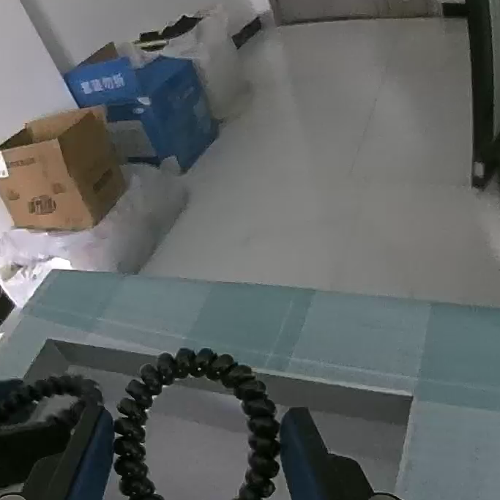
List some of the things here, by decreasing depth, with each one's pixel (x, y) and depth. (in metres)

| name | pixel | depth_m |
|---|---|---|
| white plastic bag | [209, 45] | 1.230 |
| blue cardboard box | [172, 116] | 1.161 |
| blue cardboard box | [105, 76] | 1.079 |

